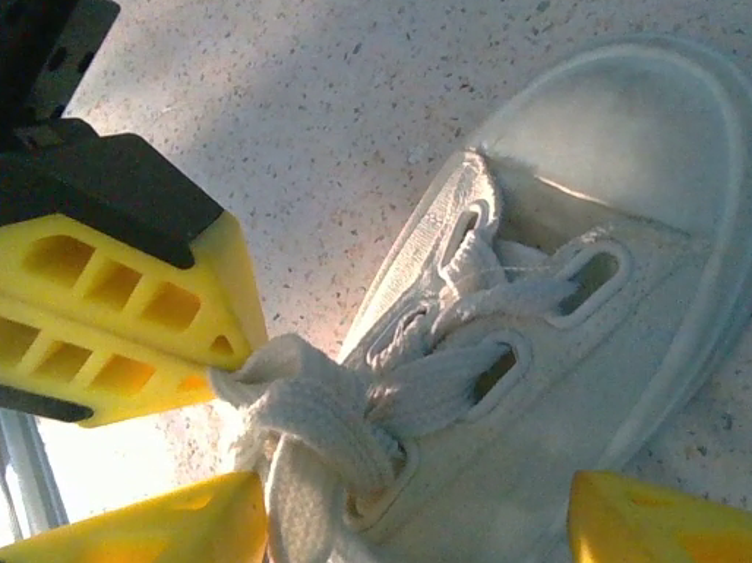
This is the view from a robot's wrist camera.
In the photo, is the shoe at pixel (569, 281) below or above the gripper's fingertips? Above.
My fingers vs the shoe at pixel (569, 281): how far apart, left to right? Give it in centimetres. Right: 3.6 cm.
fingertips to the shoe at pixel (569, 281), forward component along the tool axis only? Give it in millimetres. 51 mm.
